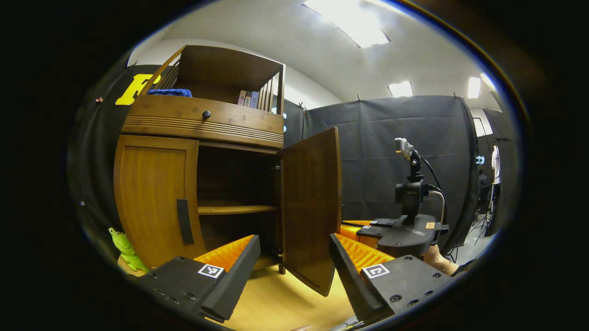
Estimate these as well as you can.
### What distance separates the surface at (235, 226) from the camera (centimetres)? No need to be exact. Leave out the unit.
78

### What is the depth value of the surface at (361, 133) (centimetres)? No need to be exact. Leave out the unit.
119

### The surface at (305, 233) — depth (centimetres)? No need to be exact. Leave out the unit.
37

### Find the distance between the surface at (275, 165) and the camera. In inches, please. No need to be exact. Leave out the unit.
21

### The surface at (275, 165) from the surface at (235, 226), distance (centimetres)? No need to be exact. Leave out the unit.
56

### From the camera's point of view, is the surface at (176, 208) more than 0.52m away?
No

